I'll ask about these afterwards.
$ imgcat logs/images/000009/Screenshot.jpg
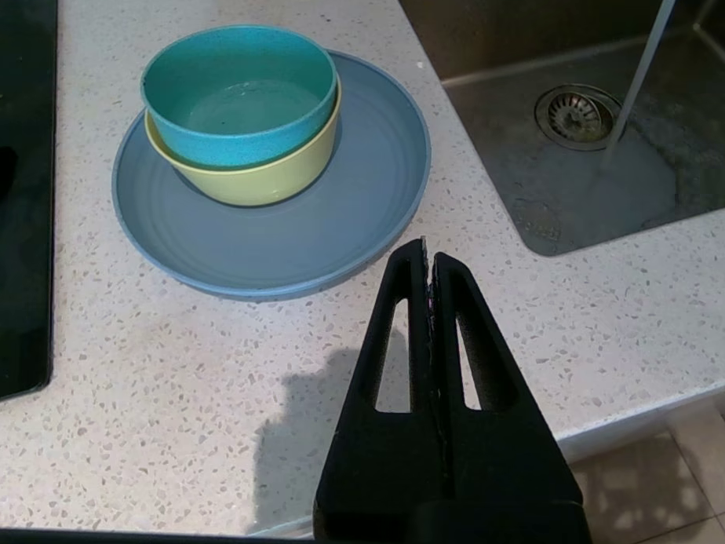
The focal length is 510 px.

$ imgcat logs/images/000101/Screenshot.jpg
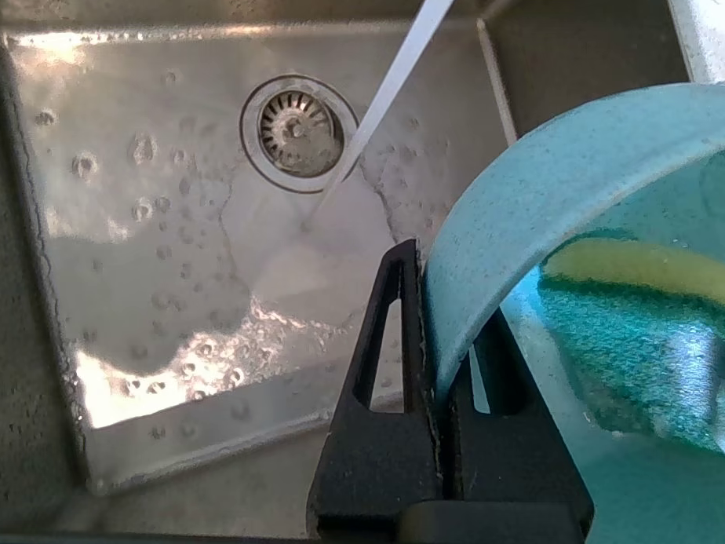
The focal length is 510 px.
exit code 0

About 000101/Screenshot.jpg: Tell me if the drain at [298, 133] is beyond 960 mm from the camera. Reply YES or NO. NO.
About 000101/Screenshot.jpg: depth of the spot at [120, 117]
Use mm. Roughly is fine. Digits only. 448
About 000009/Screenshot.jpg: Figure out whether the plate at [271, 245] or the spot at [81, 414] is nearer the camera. spot at [81, 414]
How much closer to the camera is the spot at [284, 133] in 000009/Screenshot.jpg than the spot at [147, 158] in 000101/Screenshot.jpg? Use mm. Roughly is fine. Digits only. 175
